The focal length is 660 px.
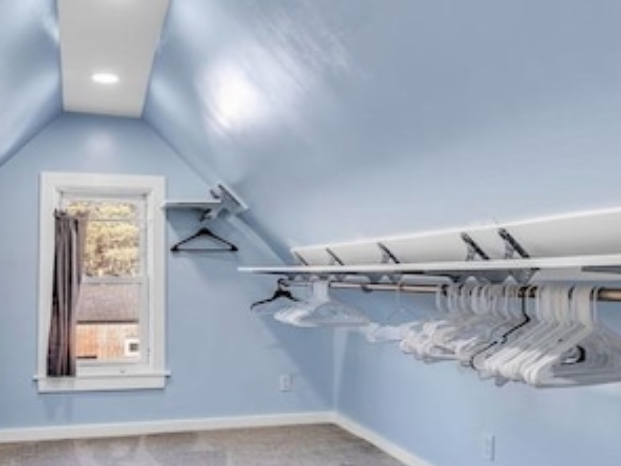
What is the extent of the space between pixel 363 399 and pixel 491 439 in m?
1.65

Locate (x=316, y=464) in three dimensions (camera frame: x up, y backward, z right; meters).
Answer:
(-1.51, -4.23, 0.03)

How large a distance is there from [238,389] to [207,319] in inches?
24.4

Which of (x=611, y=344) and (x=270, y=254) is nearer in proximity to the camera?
(x=611, y=344)

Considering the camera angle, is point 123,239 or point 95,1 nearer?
point 95,1

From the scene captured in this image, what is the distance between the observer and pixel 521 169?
2.15 meters

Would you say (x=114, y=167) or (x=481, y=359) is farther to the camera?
(x=114, y=167)

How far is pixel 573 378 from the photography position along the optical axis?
6.61 ft

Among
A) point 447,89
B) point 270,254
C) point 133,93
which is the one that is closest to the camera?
point 447,89

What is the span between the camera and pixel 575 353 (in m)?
2.06

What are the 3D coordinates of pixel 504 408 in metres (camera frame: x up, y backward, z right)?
(-0.88, -3.35, 0.96)

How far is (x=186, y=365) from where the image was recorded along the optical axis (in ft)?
16.7

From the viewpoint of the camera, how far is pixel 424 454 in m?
4.10

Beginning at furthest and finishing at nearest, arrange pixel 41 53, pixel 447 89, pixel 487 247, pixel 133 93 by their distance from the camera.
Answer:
1. pixel 133 93
2. pixel 41 53
3. pixel 487 247
4. pixel 447 89

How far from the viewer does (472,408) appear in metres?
3.61

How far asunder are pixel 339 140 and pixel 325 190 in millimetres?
621

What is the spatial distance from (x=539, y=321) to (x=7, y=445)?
12.8 ft

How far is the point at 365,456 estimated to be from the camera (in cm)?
444

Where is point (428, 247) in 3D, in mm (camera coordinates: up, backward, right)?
(-70, -2938, 506)

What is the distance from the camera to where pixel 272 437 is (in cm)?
490

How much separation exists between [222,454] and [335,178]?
7.49 ft

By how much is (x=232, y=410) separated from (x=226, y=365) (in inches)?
14.3

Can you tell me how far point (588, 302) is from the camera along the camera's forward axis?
209cm
